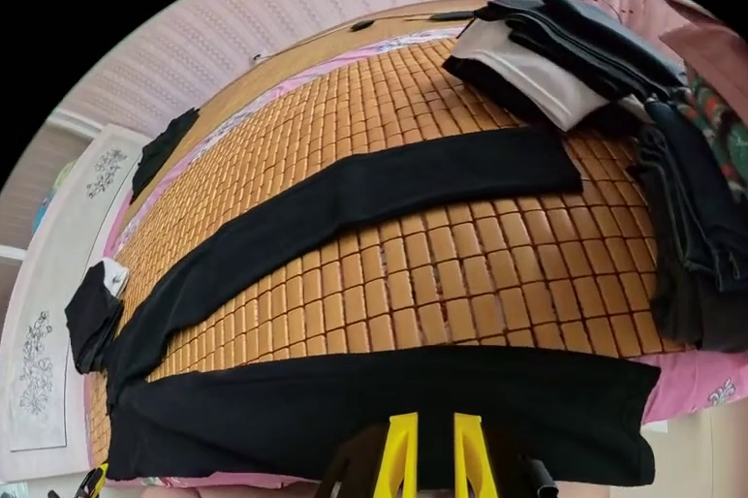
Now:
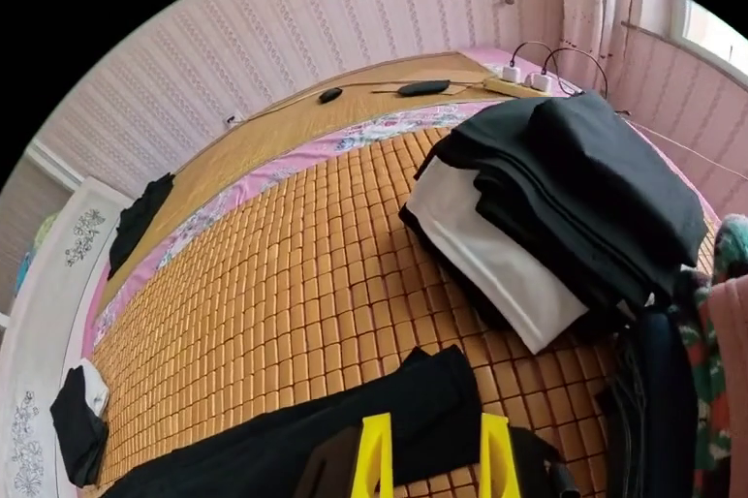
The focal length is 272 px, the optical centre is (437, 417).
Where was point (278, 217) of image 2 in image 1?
[323, 91]
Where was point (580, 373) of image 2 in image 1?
[608, 154]
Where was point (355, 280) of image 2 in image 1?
[400, 106]
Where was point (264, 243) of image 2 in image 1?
[310, 106]
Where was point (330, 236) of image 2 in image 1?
[376, 90]
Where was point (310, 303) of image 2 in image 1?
[356, 124]
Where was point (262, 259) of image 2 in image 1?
[307, 114]
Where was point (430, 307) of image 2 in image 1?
[471, 113]
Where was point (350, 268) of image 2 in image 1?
[395, 102]
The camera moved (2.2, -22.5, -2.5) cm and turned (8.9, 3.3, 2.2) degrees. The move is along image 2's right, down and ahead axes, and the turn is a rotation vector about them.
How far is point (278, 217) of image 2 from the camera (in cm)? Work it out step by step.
Same point in image 1: (323, 91)
Lens distortion: too large to triangulate
Depth by eye ≈ 36.7 cm
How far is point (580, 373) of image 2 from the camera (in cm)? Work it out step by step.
Same point in image 1: (608, 154)
Lens distortion: too large to triangulate
Depth by eye ≈ 26.0 cm
